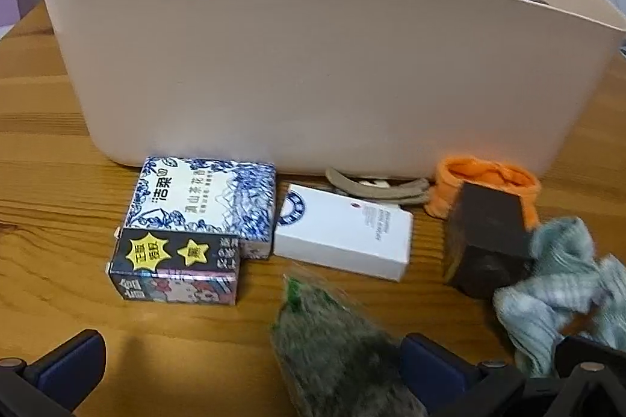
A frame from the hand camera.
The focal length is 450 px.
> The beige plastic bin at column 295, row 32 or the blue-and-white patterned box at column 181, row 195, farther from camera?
the blue-and-white patterned box
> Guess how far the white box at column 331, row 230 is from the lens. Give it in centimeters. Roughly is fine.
20 centimeters
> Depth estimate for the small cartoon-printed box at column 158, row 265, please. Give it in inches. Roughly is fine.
7 inches
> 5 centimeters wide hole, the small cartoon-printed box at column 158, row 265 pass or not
yes
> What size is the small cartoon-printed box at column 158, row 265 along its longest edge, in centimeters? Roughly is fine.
5 centimeters
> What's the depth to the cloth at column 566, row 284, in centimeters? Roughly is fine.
15 centimeters
